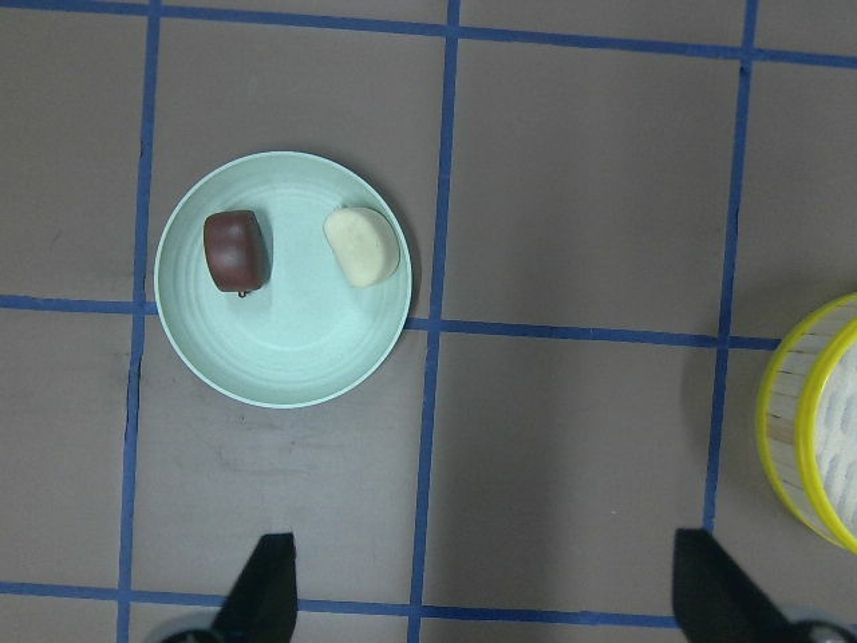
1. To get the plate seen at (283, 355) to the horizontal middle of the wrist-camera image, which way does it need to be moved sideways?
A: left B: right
B
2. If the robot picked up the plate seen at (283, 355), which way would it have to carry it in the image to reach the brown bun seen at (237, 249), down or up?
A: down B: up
B
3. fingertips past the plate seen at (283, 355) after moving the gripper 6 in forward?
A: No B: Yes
A
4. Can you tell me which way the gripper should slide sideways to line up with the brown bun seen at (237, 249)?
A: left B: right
A
